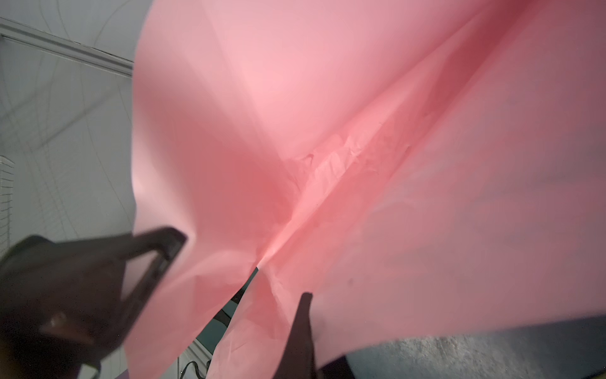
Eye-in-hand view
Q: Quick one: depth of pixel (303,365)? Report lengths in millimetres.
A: roughly 63 millimetres
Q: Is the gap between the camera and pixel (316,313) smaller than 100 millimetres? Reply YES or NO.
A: YES
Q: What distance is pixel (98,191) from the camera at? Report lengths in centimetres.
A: roughly 56.3 centimetres
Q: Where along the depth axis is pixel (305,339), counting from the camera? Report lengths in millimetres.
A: roughly 71 millimetres
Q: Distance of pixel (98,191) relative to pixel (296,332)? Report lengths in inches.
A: roughly 29.1 inches
